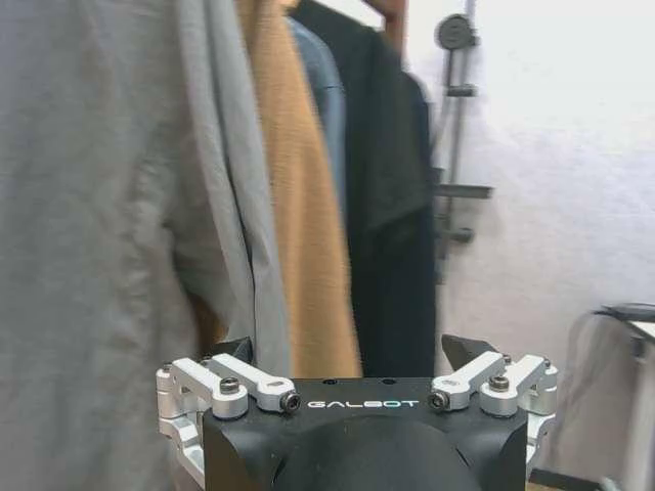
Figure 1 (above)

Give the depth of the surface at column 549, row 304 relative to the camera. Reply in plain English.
It's roughly 1.5 metres from the lens.
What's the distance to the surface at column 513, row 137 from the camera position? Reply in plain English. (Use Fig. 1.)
I'd estimate 1.5 metres.
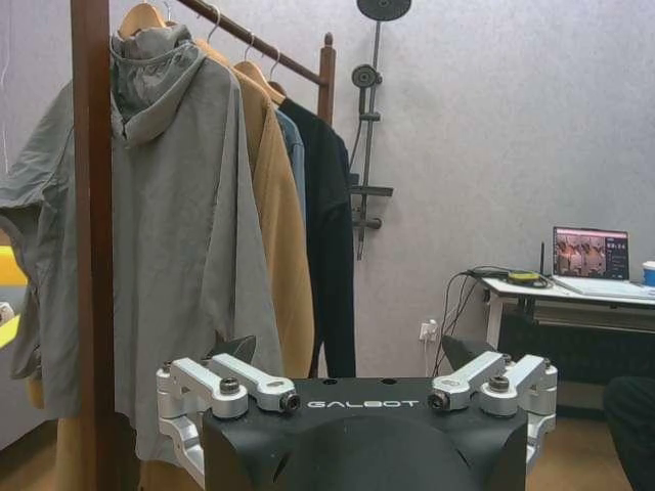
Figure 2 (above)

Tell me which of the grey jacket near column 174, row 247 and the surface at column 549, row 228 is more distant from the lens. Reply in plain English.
Probably the surface at column 549, row 228.
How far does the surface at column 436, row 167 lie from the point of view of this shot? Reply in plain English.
Roughly 2.1 metres from the viewpoint.
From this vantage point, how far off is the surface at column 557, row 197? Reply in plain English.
Maybe 2.0 metres.
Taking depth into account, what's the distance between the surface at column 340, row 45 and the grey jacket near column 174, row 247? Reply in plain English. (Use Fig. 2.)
roughly 1.8 metres
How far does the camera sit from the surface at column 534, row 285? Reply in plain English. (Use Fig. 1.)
Close to 1.5 metres.
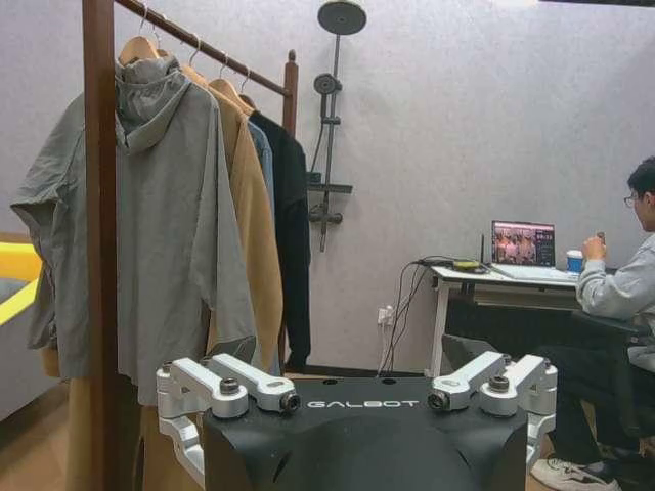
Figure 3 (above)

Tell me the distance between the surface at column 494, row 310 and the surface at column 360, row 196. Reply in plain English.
1.0 metres
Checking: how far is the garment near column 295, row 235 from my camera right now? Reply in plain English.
About 1.1 metres.
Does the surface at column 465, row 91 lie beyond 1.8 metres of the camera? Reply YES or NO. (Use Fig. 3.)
YES
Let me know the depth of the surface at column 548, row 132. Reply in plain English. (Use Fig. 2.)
That's 2.0 metres.
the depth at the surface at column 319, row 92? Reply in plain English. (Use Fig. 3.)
It's roughly 2.1 metres from the lens.
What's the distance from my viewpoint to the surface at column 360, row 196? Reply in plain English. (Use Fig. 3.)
2.3 metres, roughly.
